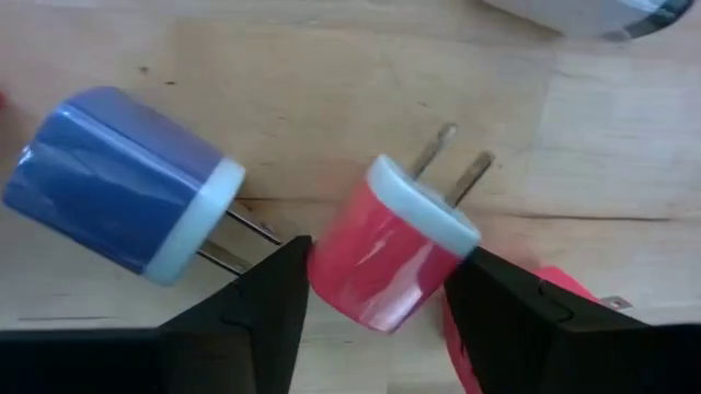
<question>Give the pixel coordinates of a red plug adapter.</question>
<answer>(383, 263)</answer>
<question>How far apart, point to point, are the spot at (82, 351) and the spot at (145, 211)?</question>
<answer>About 3.6 centimeters.</answer>
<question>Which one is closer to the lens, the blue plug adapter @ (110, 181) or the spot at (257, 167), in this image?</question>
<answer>The blue plug adapter @ (110, 181).</answer>
